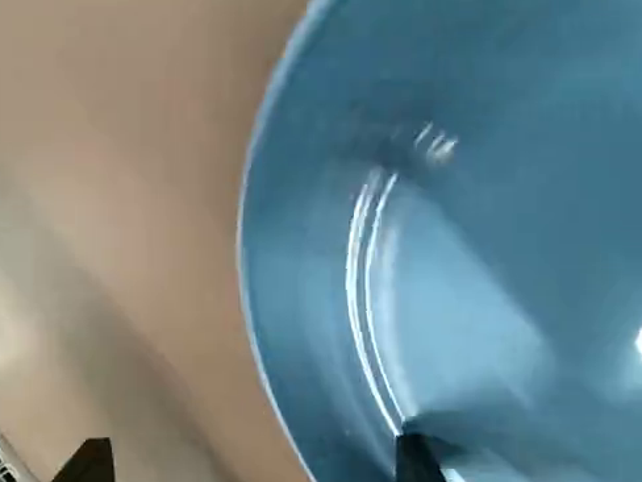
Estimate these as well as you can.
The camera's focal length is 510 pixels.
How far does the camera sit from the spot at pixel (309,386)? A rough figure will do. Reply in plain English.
It's 14 centimetres away.
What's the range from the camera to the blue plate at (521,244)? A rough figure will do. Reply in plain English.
Looks like 11 centimetres.
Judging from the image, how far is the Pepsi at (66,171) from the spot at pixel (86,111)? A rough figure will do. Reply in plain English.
I can't tell, because I don't see any Pepsi.
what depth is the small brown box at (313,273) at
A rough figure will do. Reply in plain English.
I don't see the small brown box anywhere in the frame.
